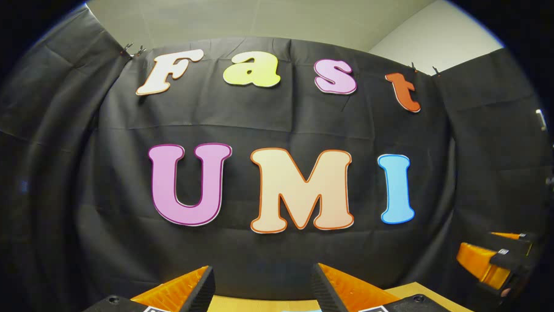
Query: From the camera's point of view, is the spot at pixel x=275, y=108 more than 1 m away?
Result: Nope
Query: Guess how far the spot at pixel x=231, y=84 is from the lens.
Result: Judging by eye, the spot at pixel x=231, y=84 is 0.747 m from the camera.
Query: Distance of the spot at pixel x=112, y=248 from the lens?
Result: The distance between the lens and the spot at pixel x=112, y=248 is 0.462 m.
